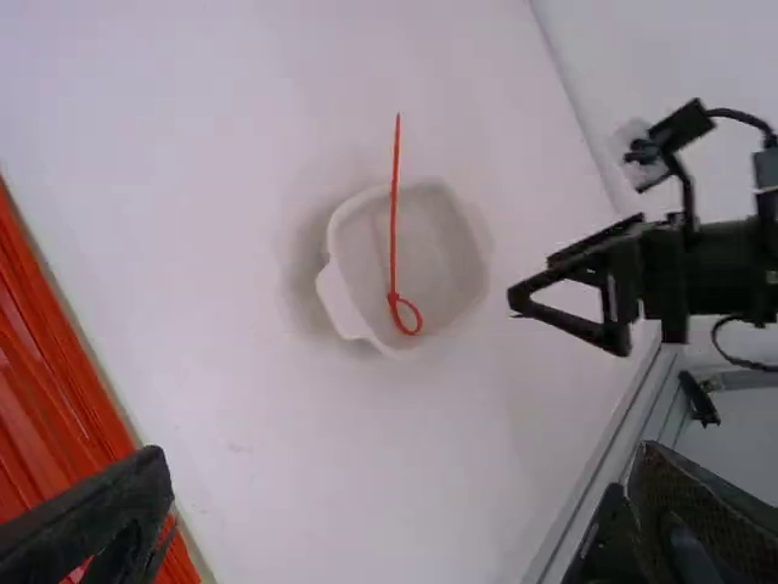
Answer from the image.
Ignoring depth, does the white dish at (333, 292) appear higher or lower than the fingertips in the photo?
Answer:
higher
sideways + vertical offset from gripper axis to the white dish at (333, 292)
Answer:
left by 49 mm; down by 80 mm
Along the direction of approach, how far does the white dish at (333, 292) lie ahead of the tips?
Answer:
249 mm
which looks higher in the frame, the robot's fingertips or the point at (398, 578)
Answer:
the robot's fingertips
